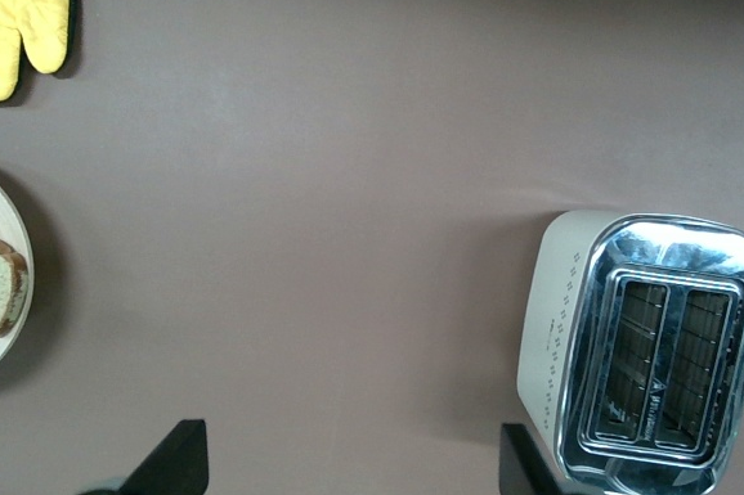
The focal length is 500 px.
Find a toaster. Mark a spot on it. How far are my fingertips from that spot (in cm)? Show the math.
Where the fingertips would meet: pixel (357, 433), depth: about 16.4 cm
Toaster: pixel (646, 302), depth: about 43.0 cm
Forward = object depth - fingertip depth = 43.0 - 16.4 = 26.6 cm
Right of the fingertips: about 23.3 cm
Down from the fingertips: about -1.6 cm
Straight-line distance = sqrt(forward^2 + right^2 + down^2) = sqrt(26.6^2 + 23.3^2 + (-1.6)^2) = 35.4 cm
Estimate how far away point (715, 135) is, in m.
0.564
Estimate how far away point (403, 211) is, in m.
0.584
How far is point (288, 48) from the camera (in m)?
0.569
